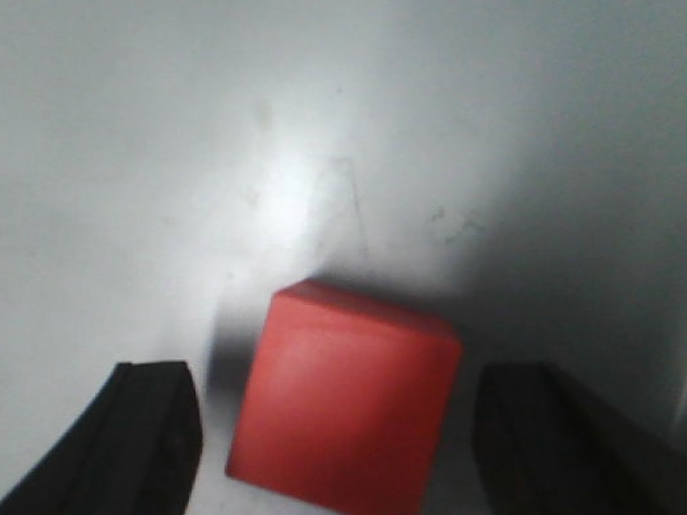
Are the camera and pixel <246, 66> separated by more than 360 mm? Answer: No
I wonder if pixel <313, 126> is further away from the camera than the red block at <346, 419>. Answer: Yes
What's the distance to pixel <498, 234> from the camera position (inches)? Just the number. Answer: 5.8
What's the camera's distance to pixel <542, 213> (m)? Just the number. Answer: 0.147
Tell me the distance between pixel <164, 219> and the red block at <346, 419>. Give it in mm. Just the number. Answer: 66
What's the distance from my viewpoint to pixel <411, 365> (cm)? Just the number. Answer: 11.2
